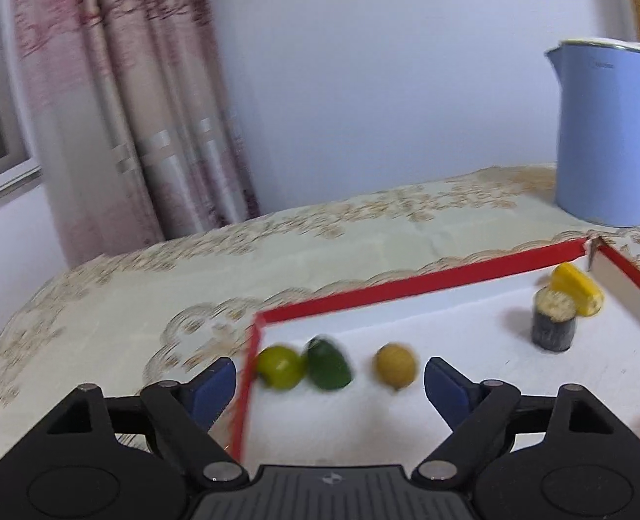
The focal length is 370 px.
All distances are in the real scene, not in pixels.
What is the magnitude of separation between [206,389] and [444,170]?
1155 millimetres

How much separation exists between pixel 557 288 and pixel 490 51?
3.156ft

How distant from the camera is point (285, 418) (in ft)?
0.767

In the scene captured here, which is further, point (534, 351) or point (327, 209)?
point (327, 209)

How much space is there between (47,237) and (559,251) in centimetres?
107.5

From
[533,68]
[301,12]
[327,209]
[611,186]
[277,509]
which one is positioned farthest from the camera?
[301,12]

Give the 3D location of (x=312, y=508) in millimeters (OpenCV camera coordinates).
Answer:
(-2, 40, 49)

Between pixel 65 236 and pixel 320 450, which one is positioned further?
pixel 65 236

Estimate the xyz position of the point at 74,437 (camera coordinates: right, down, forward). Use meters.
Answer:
(-0.055, 0.039, 0.061)

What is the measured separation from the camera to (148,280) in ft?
1.579

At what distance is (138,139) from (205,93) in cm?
31.9

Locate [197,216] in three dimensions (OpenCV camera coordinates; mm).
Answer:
(-317, -115, 913)

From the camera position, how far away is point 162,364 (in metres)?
0.315

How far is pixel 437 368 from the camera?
0.411 feet

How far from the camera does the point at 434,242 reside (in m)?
0.405

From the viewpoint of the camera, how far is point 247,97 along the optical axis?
118.5cm

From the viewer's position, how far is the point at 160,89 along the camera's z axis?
2.593 feet

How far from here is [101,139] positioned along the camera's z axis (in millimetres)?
717

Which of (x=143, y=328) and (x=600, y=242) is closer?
(x=600, y=242)

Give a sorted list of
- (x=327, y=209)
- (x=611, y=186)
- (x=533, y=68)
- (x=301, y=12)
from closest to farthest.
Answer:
(x=611, y=186), (x=327, y=209), (x=533, y=68), (x=301, y=12)

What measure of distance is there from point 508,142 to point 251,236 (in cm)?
91.9

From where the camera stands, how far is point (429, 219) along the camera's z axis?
1.510 ft

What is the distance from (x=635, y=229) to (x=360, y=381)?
0.398 meters
